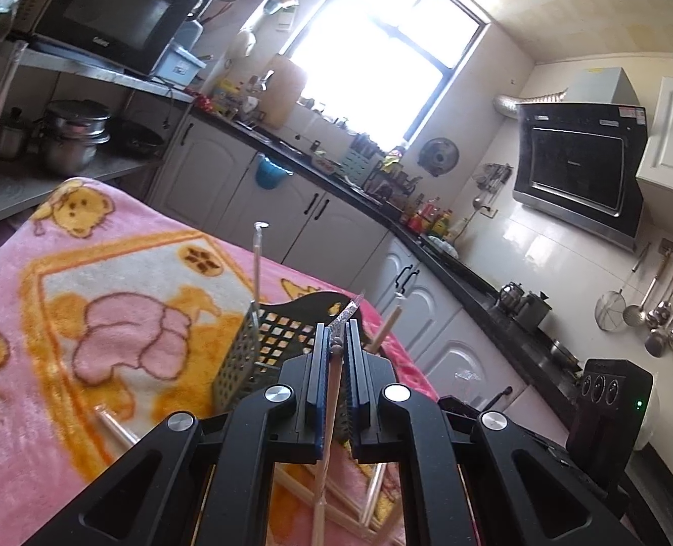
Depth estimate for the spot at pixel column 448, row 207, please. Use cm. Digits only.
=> 220.9
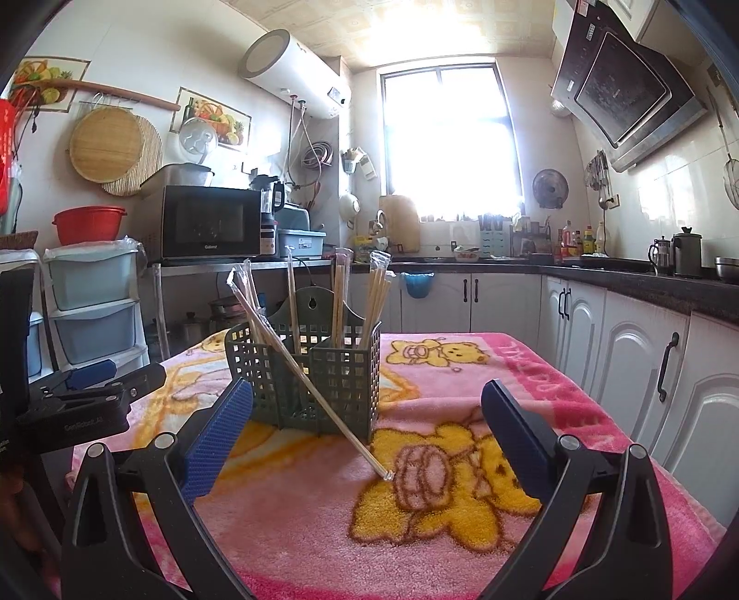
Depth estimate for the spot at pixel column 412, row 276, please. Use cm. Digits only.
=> 151.5
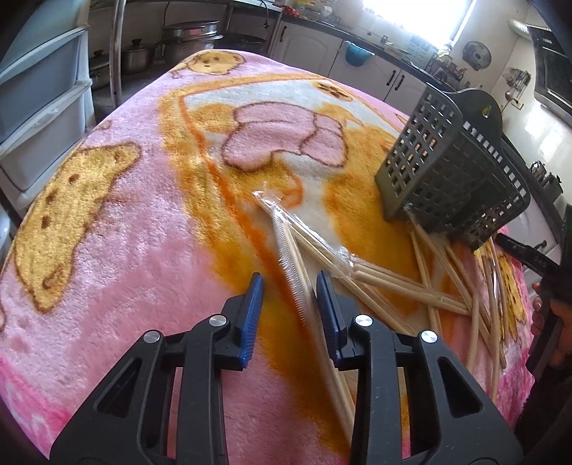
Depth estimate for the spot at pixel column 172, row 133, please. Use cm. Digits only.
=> 17.6
